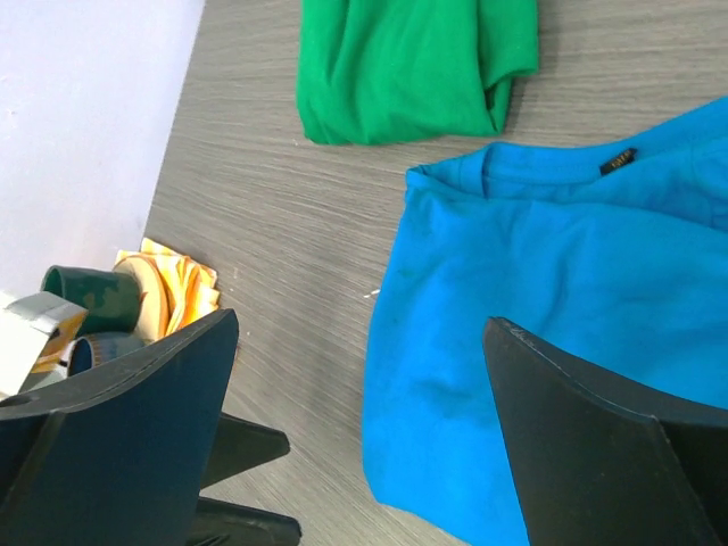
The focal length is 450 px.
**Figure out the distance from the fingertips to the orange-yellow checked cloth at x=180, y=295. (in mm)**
About 382 millimetres.

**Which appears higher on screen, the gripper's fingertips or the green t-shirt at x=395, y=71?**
The green t-shirt at x=395, y=71.

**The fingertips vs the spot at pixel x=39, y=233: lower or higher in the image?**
Lower.

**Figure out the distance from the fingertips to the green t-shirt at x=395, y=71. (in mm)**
About 212 millimetres.

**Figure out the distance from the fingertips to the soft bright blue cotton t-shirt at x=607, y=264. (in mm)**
About 138 millimetres.

